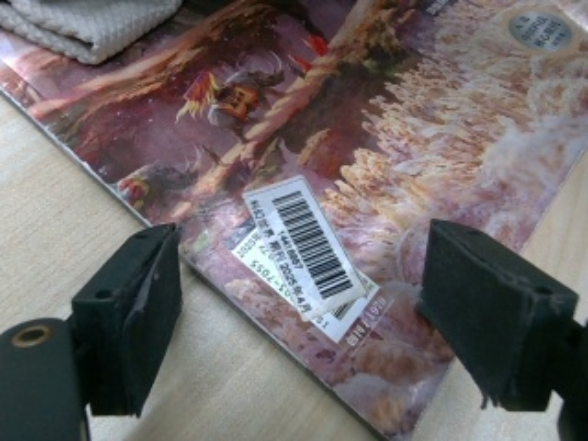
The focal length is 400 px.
**Along the viewing direction, how far away is the surface at [519, 289]?**
6.5 centimetres.

**Along the viewing direction, how far away is the surface at [414, 232]?**
11.5 centimetres.

**Along the viewing direction, how far away is the barcode sticker at [307, 243]?**
10.9 centimetres.

**Along the viewing direction, how far away is the surface at [403, 272]?**
10.8 centimetres.

**Along the viewing direction, how far away is the surface at [502, 394]?**
6.9 centimetres.

